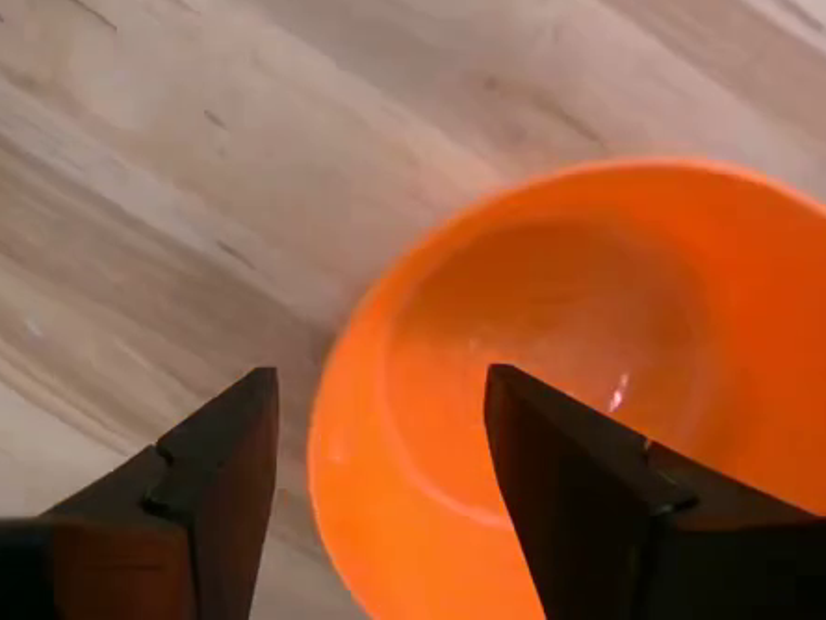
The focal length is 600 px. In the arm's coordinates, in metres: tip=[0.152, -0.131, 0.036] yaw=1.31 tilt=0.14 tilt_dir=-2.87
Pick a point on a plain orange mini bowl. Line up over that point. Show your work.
Plain orange mini bowl: at (652, 279)
Going straight down, the gripper lands at: (388, 317)
Offset right in the image ≈ 0.067 m
Offset up in the image ≈ 0.011 m
Image right, in the arm's axes = (cos(yaw), sin(yaw)) = (cos(1.31), sin(1.31)) = (0.258, 0.966)
Image up, in the arm's axes = (-sin(yaw), cos(yaw)) = (-0.966, 0.258)
Move = offset right · image right + offset up · image up = 0.067 · (0.258, 0.966) + 0.011 · (-0.966, 0.258) = (0.007, 0.068) m
Goal = tip + move = (0.152, -0.131) + (0.007, 0.068) = (0.159, -0.063) m
Distance to move = √(0.007² + 0.068²) = 0.068 m
Lined up before moving (within 0.02 m)? 0.068 ≥ 0.02, so no
